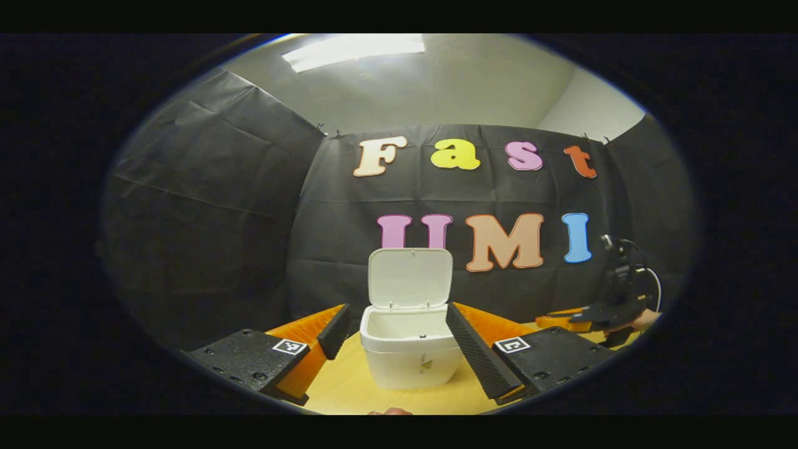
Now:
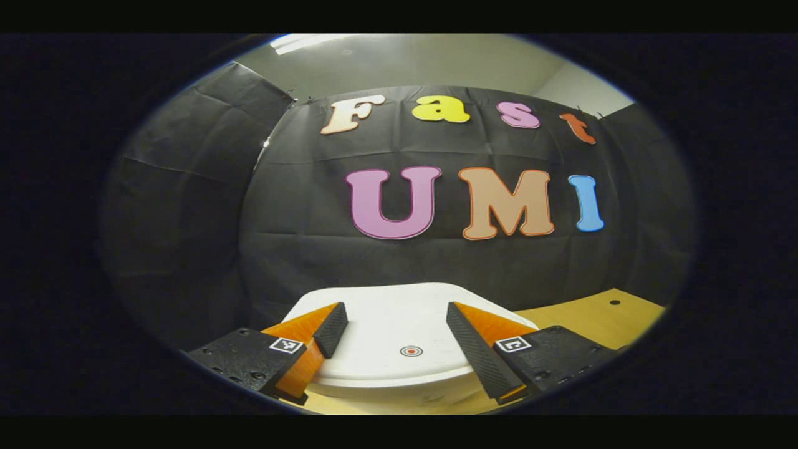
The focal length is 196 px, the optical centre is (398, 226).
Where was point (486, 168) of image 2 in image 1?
[489, 215]
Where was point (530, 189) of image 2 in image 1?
[525, 231]
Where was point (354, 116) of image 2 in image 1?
[381, 159]
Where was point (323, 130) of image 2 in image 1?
[355, 171]
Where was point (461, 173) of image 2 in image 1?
[468, 220]
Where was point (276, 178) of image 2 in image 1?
[316, 214]
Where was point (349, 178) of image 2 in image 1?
[379, 221]
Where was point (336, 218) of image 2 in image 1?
[368, 251]
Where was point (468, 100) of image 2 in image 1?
[480, 142]
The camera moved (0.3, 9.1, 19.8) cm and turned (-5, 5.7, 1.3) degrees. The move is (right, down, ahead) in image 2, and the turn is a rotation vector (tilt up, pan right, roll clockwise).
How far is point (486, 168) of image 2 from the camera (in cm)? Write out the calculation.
In image 1: (489, 215)
Lens distortion: too large to triangulate
Estimated depth ≈ 60.3 cm
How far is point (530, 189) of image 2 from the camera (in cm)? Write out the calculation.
In image 1: (525, 231)
Lens distortion: too large to triangulate
Estimated depth ≈ 56.4 cm
